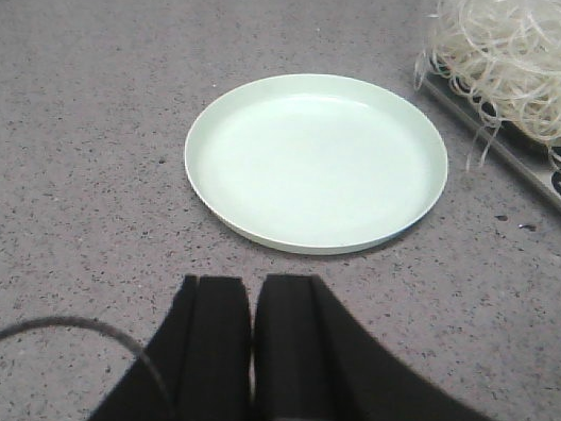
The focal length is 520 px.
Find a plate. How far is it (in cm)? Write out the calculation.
Location: (311, 164)
Endpoints: (185, 164), (446, 164)
Size in the image = 446 − 185 = 261 px
True size ≈ 18.2 cm
Depth = focal length × true size ÷ size in the image = 520 × 18.2 ÷ 261 = 36.3 cm
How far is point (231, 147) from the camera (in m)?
0.40
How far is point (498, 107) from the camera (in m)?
0.38
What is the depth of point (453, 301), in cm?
30.4
